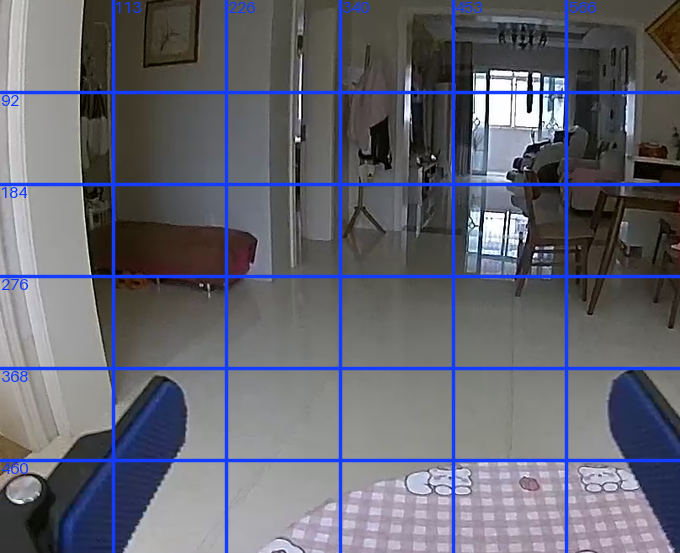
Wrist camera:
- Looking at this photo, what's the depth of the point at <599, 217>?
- Approximately 3.11 m.
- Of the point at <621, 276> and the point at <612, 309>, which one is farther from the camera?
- The point at <621, 276> is more distant.
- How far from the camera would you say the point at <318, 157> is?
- 4.53 m.
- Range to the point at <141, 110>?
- It's roughly 3.67 m from the lens.
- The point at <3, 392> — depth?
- The camera is 1.66 m from the point at <3, 392>.
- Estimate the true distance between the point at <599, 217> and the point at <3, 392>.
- It's about 3.45 m.
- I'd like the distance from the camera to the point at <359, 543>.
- Close to 0.49 m.
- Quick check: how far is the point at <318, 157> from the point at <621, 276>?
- About 2.77 m, straight-line.
